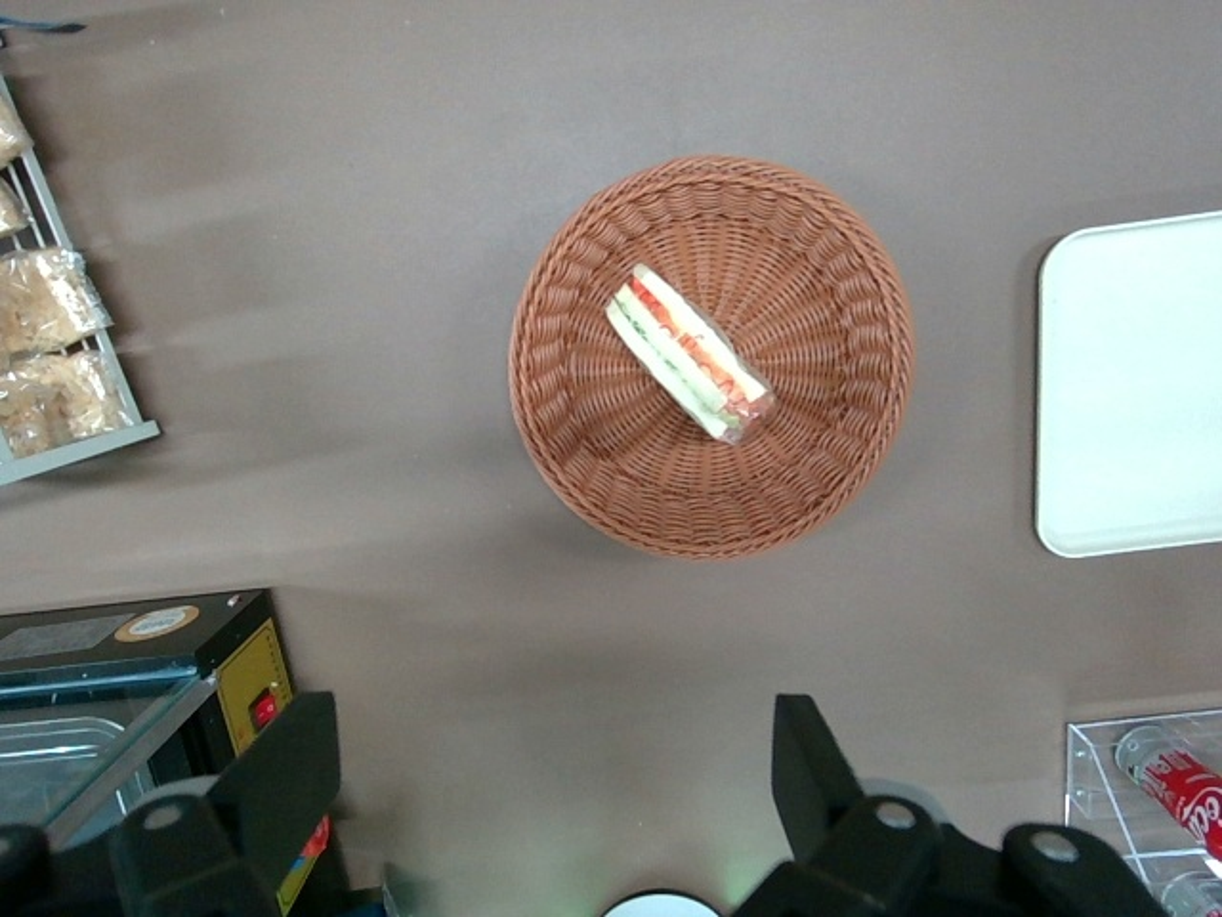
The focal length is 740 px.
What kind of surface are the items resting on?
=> They are resting on a plain, smooth grey-brown surface.
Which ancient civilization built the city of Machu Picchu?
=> The Inca civilization built Machu Picchu.
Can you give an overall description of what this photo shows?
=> A wrapped sandwich sits in a round woven basket near the middle of the view. Around it are a rack of clear-wrapped packages, a pale rectangular tray, a black and yellow appliance with a glass front, and a clear holder with a red-labelled bottle. Dark gripper fingers reach in from the bottom edge.
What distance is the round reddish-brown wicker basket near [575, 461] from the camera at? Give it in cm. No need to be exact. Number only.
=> 58
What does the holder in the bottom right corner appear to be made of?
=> Clear plastic, probably acrylic
